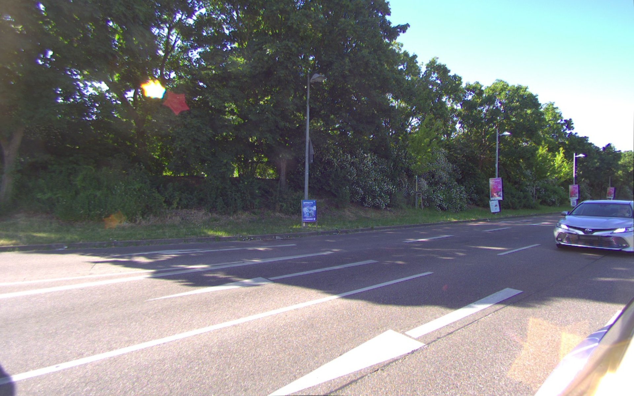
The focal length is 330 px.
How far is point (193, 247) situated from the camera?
9298 mm

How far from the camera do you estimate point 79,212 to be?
11.3 m

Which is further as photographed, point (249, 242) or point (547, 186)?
point (547, 186)

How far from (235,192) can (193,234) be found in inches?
174

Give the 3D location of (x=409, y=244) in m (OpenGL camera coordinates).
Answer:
(3.03, -1.51, -10.19)

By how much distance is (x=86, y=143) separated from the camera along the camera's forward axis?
1418cm

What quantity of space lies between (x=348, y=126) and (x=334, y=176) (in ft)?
16.7

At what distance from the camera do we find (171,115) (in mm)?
11572

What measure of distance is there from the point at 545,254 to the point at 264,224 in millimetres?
9618

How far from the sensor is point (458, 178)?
31915 mm

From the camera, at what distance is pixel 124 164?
46.4 feet

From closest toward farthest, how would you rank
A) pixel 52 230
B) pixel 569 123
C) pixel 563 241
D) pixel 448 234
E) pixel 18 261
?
pixel 18 261 → pixel 563 241 → pixel 52 230 → pixel 448 234 → pixel 569 123

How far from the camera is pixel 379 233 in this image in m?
13.0

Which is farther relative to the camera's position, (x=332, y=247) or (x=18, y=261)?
(x=332, y=247)

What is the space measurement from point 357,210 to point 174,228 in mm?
10499

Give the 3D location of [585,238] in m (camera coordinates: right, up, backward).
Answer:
(7.42, -1.14, -8.92)

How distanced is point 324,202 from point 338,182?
1.76 m

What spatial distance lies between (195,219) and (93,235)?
3840 mm

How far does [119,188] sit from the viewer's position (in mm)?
12407

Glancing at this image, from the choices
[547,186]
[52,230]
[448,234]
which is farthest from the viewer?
[547,186]

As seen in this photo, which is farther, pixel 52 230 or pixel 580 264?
pixel 52 230

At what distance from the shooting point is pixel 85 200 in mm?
11541

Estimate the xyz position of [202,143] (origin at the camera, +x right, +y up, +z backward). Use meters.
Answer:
(-4.25, 1.90, -12.62)
